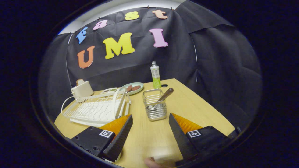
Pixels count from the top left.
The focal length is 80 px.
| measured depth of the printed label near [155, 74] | 48.4 cm. |
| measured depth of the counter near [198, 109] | 24.4 cm. |
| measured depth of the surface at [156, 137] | 16.7 cm. |
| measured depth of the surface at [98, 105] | 35.6 cm. |
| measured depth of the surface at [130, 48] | 64.8 cm. |
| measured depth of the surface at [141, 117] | 27.0 cm. |
